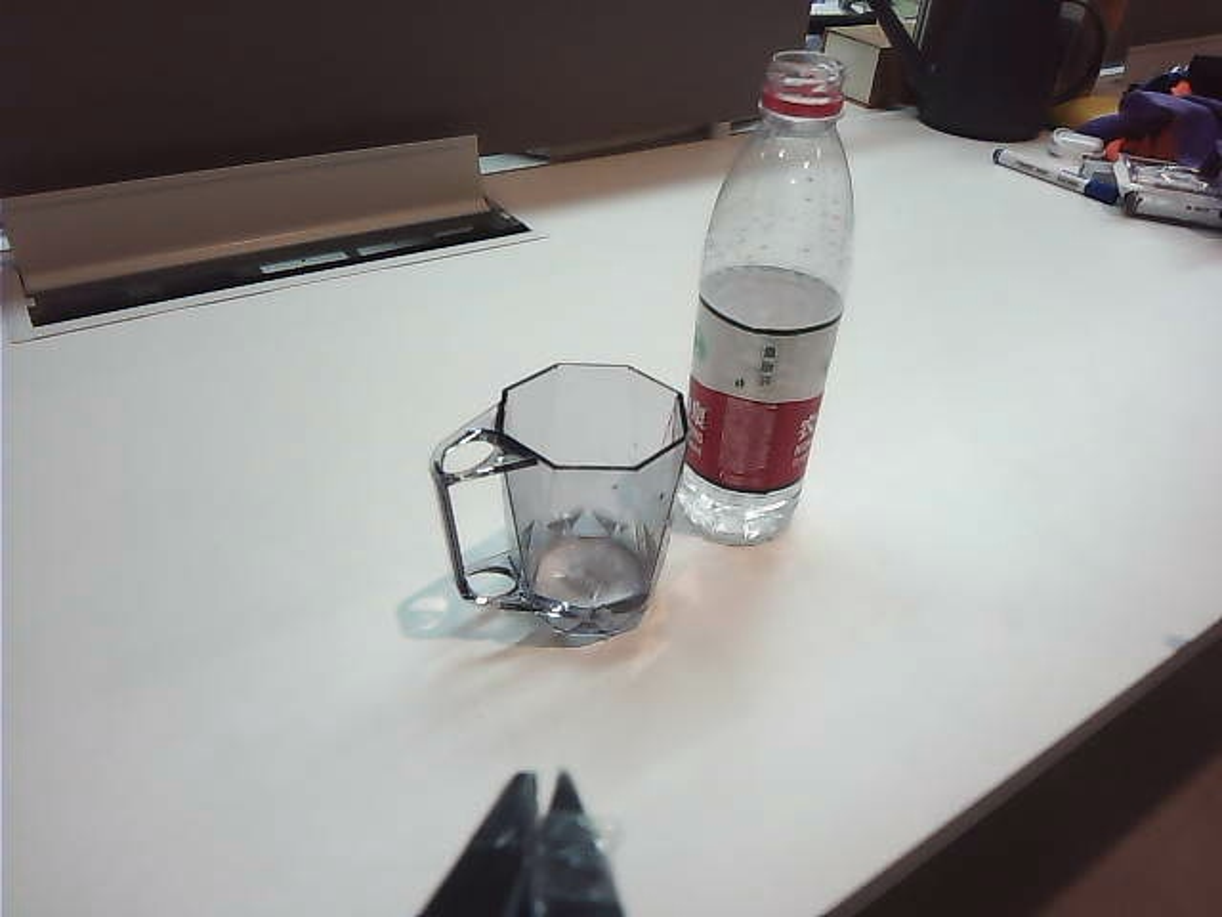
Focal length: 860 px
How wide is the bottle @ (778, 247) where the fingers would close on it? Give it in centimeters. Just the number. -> 6.2
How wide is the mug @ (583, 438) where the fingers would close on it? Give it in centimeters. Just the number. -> 9.9
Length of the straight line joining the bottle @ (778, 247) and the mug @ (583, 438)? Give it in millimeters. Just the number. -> 116
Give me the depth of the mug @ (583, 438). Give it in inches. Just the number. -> 15.1
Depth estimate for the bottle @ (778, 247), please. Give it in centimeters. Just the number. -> 35.4
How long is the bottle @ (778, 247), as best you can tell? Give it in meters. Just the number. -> 0.227
